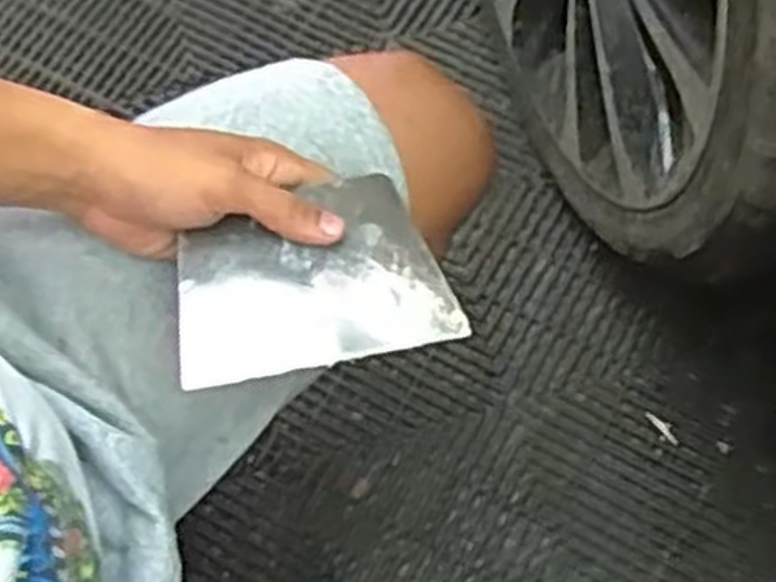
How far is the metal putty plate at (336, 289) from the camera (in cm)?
57.9
